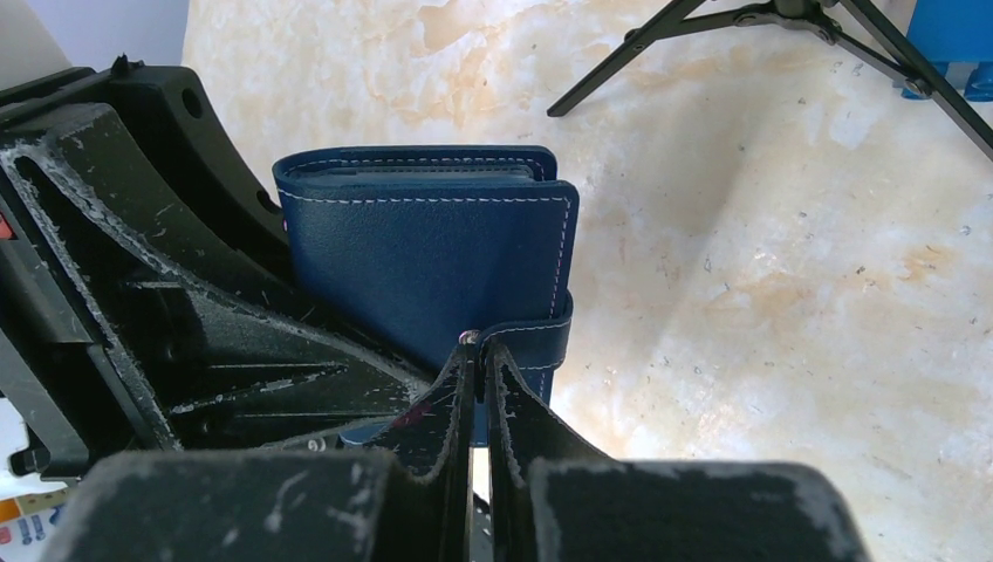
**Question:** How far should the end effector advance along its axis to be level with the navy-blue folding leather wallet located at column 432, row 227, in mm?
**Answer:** 11

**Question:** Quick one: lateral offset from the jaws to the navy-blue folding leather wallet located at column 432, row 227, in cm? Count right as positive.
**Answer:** -1.2

